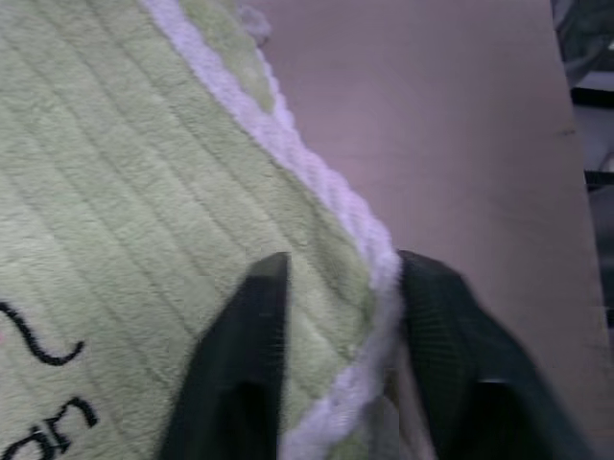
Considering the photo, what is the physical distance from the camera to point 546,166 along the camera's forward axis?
12.6cm

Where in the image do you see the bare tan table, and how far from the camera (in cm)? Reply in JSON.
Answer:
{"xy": [460, 125], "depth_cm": 13.9}

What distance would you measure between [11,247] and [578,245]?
0.529 ft

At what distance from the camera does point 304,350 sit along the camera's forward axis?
0.093 metres

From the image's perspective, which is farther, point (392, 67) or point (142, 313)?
point (392, 67)

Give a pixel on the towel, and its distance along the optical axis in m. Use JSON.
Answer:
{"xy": [144, 220], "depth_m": 0.106}

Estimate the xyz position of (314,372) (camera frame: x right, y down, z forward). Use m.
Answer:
(0.002, 0.034, 0.091)

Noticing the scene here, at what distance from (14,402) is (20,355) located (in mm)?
11

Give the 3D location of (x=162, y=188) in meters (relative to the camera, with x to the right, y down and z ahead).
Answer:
(-0.042, -0.013, 0.109)

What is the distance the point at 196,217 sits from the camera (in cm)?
10.7

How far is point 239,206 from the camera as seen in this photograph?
10.8cm

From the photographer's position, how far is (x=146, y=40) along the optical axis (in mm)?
121

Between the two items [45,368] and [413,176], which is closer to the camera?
[45,368]

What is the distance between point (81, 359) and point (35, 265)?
0.030 meters

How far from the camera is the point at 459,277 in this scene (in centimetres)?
9.1

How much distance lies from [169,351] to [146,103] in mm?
75

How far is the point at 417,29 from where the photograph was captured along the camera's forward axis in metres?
0.174

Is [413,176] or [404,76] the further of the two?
[404,76]

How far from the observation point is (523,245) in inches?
4.34
